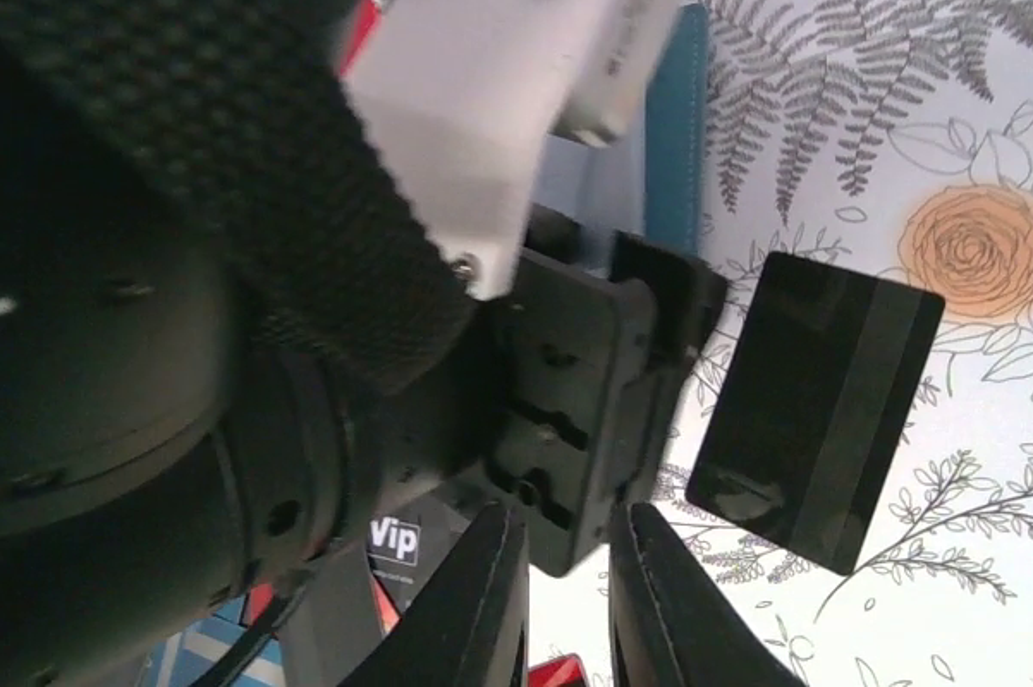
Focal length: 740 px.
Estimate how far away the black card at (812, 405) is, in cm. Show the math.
Physical span ≈ 8.5 cm
Edges: (766, 540), (858, 274)
Span in pixels = √((858 - 766)² + (540 - 274)²) = 281 px
Depth = focal length × physical span / span in pixels = 740 × 8.5 / 281 = 22.4 cm
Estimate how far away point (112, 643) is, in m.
0.099
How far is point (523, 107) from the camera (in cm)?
11.9
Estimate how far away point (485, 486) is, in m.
0.161
